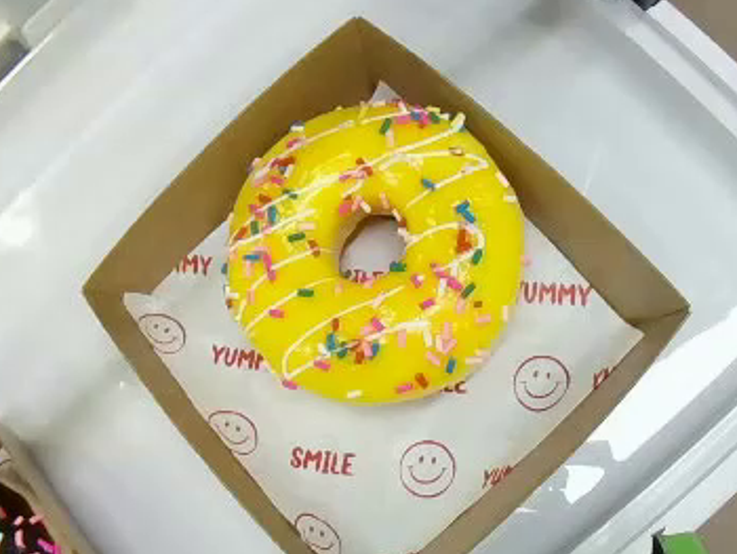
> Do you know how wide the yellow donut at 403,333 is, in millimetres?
Close to 87 mm.
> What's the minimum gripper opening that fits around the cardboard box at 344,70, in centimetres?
14.8 cm
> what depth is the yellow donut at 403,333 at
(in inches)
About 8.3 in.
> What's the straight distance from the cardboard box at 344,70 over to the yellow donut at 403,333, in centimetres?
Somewhere around 9.4 cm.
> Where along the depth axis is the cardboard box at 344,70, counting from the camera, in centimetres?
It's 24.2 cm away.
